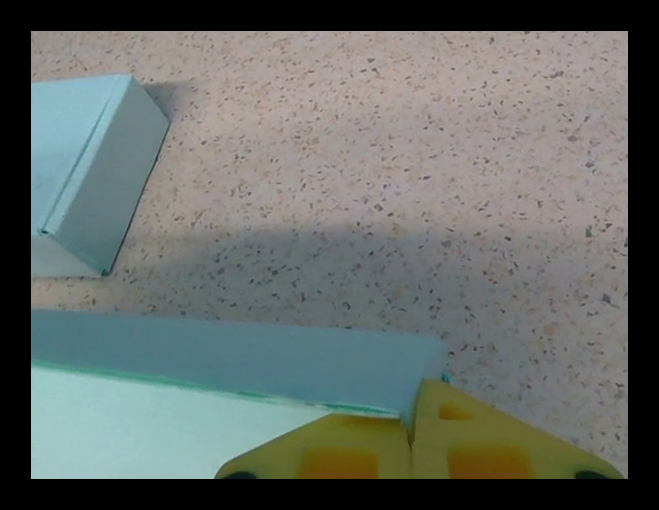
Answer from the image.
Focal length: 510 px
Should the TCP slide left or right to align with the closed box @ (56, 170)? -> left
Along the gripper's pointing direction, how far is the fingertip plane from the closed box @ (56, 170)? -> 16.7 cm
